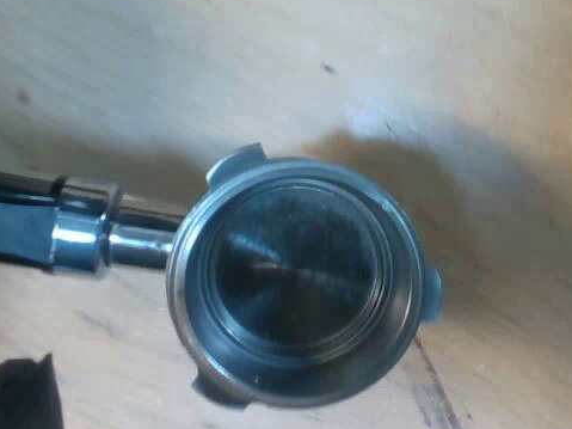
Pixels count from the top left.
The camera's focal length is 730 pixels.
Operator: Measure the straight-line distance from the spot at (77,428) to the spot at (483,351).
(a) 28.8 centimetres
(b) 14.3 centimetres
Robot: (b)
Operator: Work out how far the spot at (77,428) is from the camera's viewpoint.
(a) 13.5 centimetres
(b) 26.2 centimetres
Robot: (b)
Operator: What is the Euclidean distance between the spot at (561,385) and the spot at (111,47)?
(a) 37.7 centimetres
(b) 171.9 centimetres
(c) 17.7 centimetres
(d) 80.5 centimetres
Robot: (c)
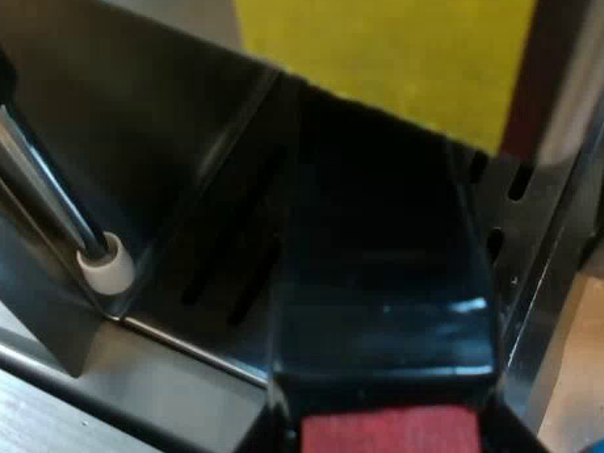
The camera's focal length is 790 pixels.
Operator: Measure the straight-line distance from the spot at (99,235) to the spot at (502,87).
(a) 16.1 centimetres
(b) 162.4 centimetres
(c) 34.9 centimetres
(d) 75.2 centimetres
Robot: (a)
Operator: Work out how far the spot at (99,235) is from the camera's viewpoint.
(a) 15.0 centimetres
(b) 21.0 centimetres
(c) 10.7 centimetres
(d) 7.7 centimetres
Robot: (b)
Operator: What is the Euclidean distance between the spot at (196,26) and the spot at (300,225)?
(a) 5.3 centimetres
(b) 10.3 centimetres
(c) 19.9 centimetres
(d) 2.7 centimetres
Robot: (d)
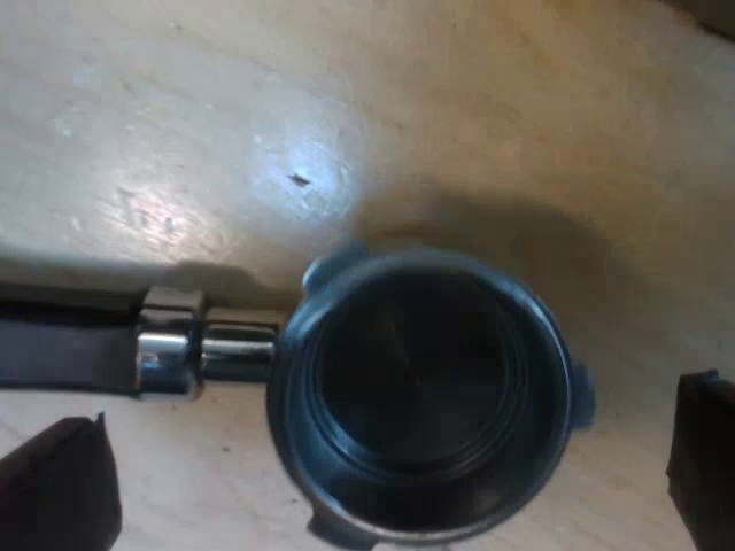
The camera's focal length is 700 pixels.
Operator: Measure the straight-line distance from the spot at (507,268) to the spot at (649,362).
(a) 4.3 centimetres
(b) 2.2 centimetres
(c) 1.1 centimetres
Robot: (a)
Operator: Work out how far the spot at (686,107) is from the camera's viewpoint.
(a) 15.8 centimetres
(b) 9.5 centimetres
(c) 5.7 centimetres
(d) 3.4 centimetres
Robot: (a)
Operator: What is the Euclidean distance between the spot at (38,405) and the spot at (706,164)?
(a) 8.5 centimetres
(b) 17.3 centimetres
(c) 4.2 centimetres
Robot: (b)
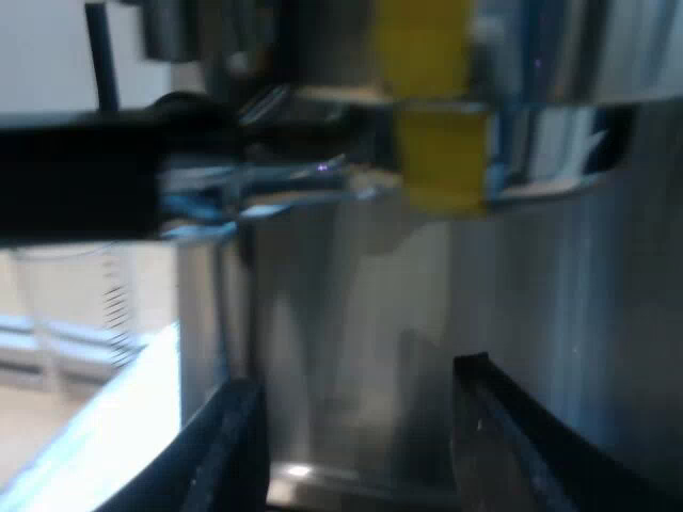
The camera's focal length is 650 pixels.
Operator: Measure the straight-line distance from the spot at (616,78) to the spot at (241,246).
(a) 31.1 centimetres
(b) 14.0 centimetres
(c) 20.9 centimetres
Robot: (b)
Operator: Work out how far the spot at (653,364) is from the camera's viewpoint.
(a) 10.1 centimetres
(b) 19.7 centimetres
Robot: (b)
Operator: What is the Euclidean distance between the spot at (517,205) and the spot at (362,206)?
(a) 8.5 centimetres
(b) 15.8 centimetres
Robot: (a)
